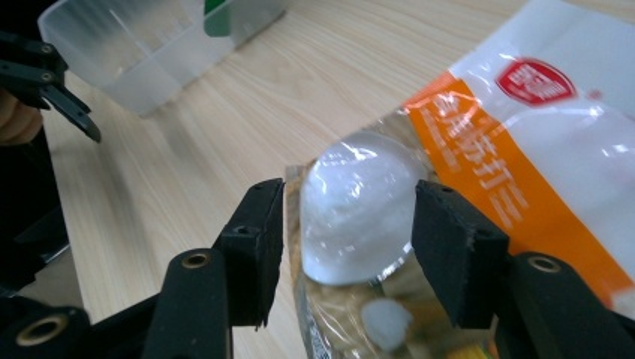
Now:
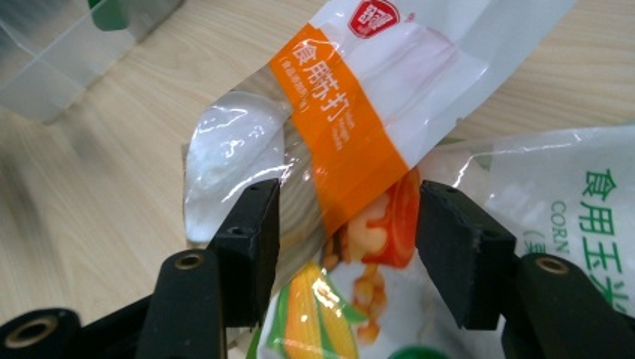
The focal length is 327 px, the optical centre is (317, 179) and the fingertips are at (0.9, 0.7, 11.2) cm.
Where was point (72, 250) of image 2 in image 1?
[167, 252]
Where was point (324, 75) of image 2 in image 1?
[472, 134]
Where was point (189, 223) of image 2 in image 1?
[308, 260]
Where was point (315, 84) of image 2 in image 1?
[459, 141]
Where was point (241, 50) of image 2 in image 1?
[346, 74]
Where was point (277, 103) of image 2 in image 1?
[412, 151]
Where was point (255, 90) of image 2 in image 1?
[388, 133]
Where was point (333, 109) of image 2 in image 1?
[489, 175]
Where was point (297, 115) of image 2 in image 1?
[444, 173]
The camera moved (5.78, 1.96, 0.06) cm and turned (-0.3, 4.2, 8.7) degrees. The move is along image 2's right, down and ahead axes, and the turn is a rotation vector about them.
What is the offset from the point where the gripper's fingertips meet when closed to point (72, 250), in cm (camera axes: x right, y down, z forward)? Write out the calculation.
Same point in image 1: (167, 252)
Lens distortion: small
Without the rotation = (167, 252) rotated by (0.3, -4.2, -8.7) degrees = (151, 277)
Disparity in x = 151 − 72 = 79 px
Pixels from centre = 151 − 317 = -166 px
Depth = (focal length × move right − pixels from centre × move ahead) ÷ disparity = (327 × 5.78 − (-166) × 0.06) ÷ 79 = (1890.06 − (-9.96)) ÷ 79 = 1900.02 ÷ 79 = 24.1 cm
Right of the camera ≈ -18.2 cm
Down from the camera ≈ 5.3 cm
From the fingertips = (right, down, depth) − fingertips = (-18.2, 5.3, 24.1) − (0.9, 0.7, 11.2) = (-19.1, 4.6, 12.9) cm
Between the fingers? no
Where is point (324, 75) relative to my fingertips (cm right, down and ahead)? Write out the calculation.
Same point in image 1: (472, 134)
Lens distortion: small
Without the rotation = (472, 134) rotated by (0.3, -4.2, -8.7) degrees = (435, 113)
Disparity in x = 435 − 324 = 111 px
Pixels from centre = 435 − 317 = 118 px
Depth = (focal length × move right − pixels from centre × move ahead) ÷ disparity = (327 × 5.78 − 118 × 0.06) ÷ 111 = (1890.06 − 7.08) ÷ 111 = 1882.98 ÷ 111 = 17.0 cm
Right of the camera = (x − centre x) × depth ÷ focal length = (324 − 317) × 17.0 ÷ 327 = 0.4 cm
Down from the camera = (y − centre y) × depth ÷ focal length = (75 − 179) × 17.0 ÷ 327 = -5.4 cm
From the fingertips = (right, down, depth) − fingertips = (0.4, -5.4, 17.0) − (0.9, 0.7, 11.2) = (-0.5, -6.1, 5.8) cm
Between the fingers? no
